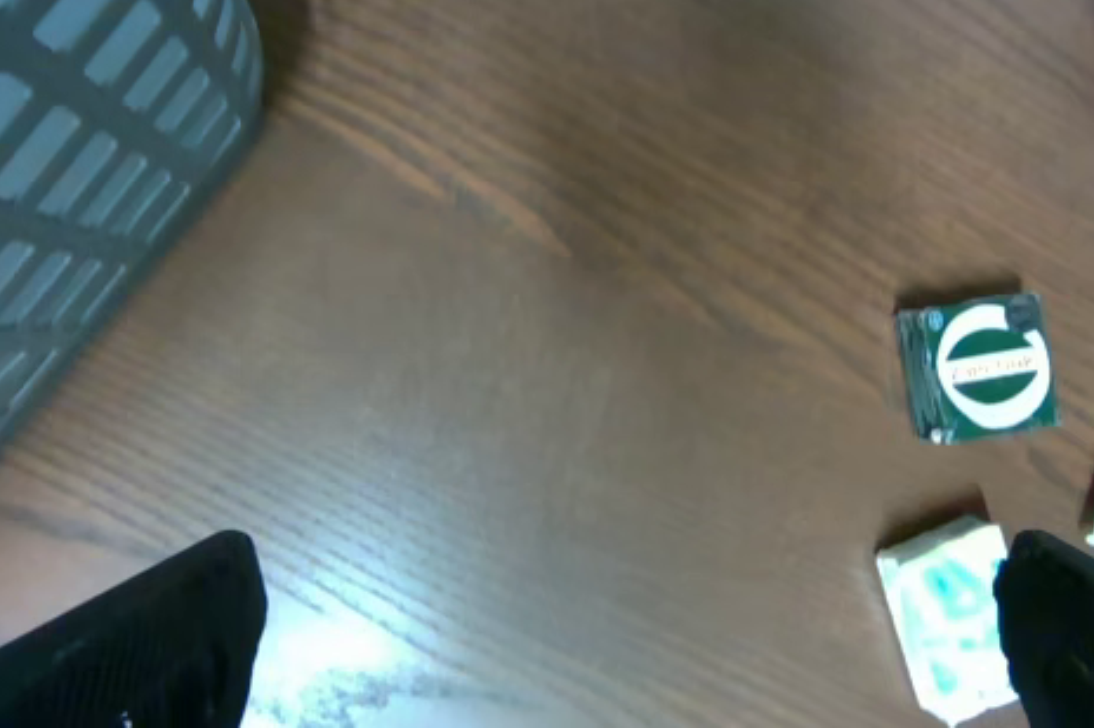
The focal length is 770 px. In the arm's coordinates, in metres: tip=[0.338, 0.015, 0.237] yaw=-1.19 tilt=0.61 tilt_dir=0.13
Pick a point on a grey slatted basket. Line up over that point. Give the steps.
Grey slatted basket: pixel (64, 43)
Spot straight below the gripper: (521, 457)
Error right in the image ≈ -0.115 m
Error up in the image ≈ 0.102 m
Image right, in the arm's axes = (cos(yaw), sin(yaw)) = (cos(-1.19), sin(-1.19)) = (0.372, -0.928)
Image up, in the arm's axes = (-sin(yaw), cos(yaw)) = (0.928, 0.372)
Move = error right · image right + error up · image up = -0.115 · (0.372, -0.928) + 0.102 · (0.928, 0.372) = (0.052, 0.145) m
Target = tip + move = (0.338, 0.015) + (0.052, 0.145) = (0.390, 0.160) m
Distance to move = √(0.052² + 0.145²) = 0.154 m
Already lined up (within 0.02 m)? 0.154 ≥ 0.02, so no
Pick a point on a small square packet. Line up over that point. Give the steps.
Small square packet: pixel (982, 387)
Spot straight below the gripper: (521, 457)
Error right in the image ≈ 0.204 m
Error up in the image ≈ 0.034 m
Image right, in the arm's axes = (cos(yaw), sin(yaw)) = (cos(-1.19), sin(-1.19)) = (0.372, -0.928)
Image up, in the arm's axes = (-sin(yaw), cos(yaw)) = (0.928, 0.372)
Move = error right · image right + error up · image up = 0.204 · (0.372, -0.928) + 0.034 · (0.928, 0.372) = (0.107, -0.177) m
Target = tip + move = (0.338, 0.015) + (0.107, -0.177) = (0.445, -0.162) m
Distance to move = √(0.107² + (-0.177)²) = 0.207 m
Already lined up (within 0.02 m)? 0.207 ≥ 0.02, so no
